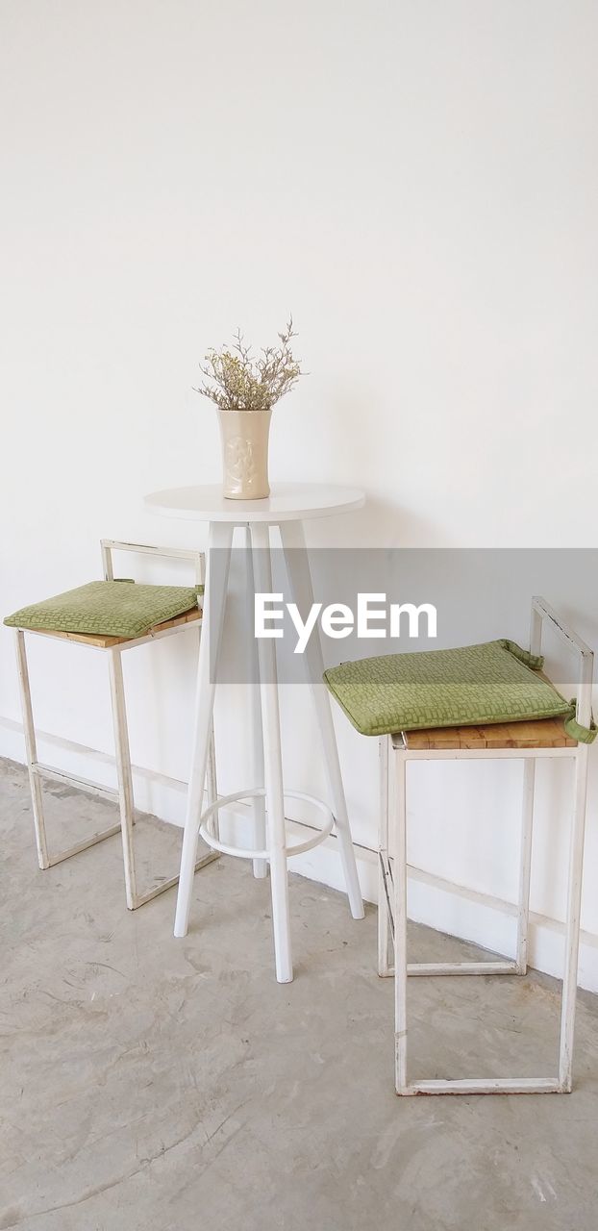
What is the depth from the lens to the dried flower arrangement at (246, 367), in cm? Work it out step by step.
Opposite edges: (199, 370), (302, 370)
Physical size parallel to the image plane ≈ 20.8 cm
Apparent size = 302 - 199 = 103 px
Focal length ≈ 870 px
Distance = focal length * physical size / apparent size = 870 * 20.8 / 103 = 175.7 cm
